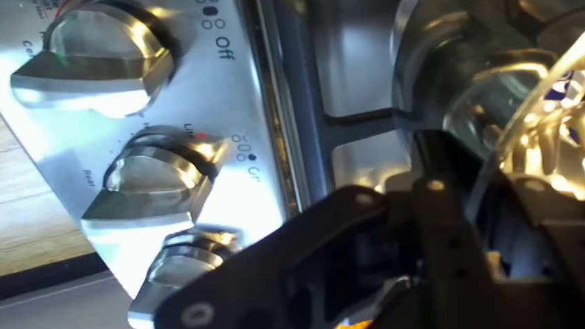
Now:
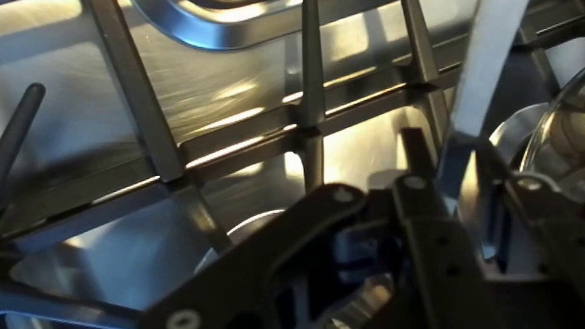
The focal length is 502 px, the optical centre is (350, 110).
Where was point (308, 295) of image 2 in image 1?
on the gripper
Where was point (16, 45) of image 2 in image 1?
out of view
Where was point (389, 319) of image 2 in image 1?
on the gripper
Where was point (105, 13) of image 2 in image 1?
out of view
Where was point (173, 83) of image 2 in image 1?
out of view
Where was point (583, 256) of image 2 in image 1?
on the gripper
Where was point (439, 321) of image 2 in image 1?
on the gripper
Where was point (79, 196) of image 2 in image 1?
out of view
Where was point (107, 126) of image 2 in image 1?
out of view
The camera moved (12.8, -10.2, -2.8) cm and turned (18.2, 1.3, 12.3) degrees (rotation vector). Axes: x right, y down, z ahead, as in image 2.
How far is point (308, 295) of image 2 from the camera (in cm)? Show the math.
Same point in image 1: it moves with the camera, so can't triangulate
Depth by eye ≈ 11.6 cm
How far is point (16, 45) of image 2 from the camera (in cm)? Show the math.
Same point in image 1: out of view, so can't triangulate
Depth by eye ≈ 26.5 cm
